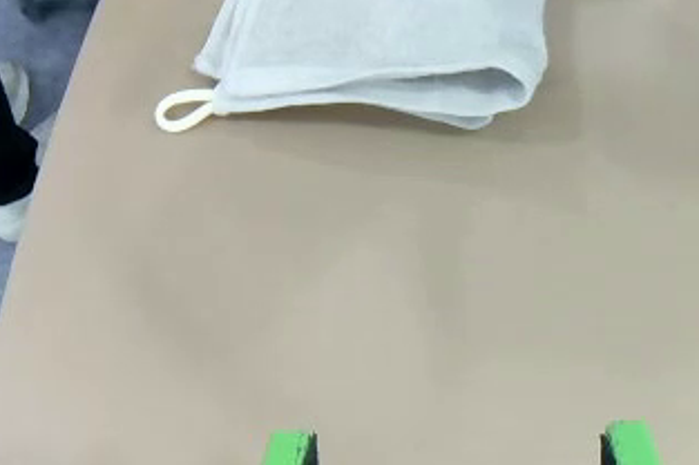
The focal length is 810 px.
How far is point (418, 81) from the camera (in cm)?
45.6
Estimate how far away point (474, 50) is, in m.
0.465
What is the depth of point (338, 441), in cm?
38.2
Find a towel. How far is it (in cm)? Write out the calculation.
Pixel: (351, 3)
Edges: (224, 1), (543, 1)
Apparent size = 543 - 224 = 319 px
Physical size ≈ 19.7 cm
Distance = focal length * physical size / apparent size = 810 * 19.7 / 319 = 50.0 cm
